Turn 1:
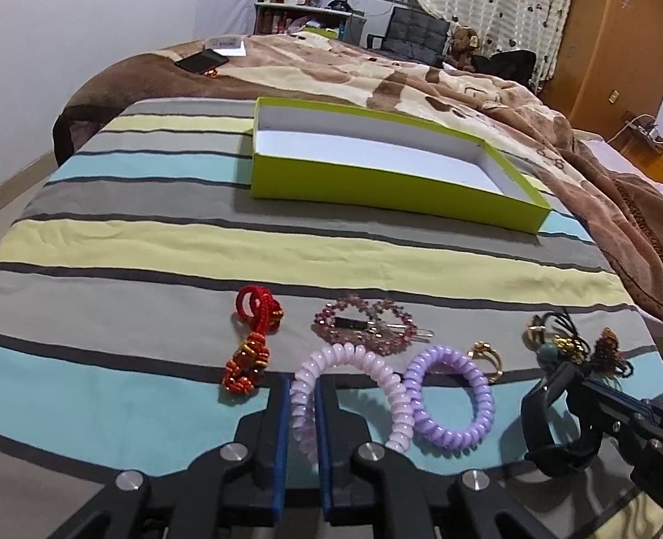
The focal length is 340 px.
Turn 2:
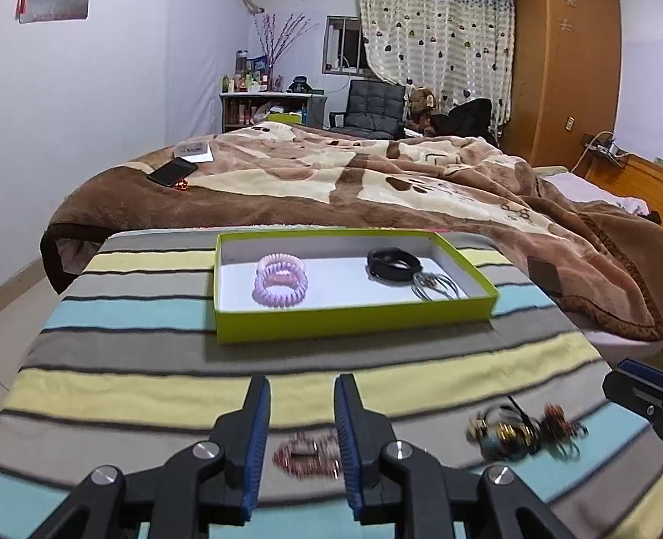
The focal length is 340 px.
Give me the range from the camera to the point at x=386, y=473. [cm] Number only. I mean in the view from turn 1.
6.7
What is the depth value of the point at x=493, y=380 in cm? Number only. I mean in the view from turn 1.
16.1
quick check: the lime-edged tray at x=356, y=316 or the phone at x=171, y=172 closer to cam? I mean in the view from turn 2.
lime-edged tray
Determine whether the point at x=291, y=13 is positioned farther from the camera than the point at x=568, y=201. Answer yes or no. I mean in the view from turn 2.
yes
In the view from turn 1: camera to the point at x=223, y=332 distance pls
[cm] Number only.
14.9
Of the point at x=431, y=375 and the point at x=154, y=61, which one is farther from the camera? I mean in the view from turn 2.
point at x=154, y=61
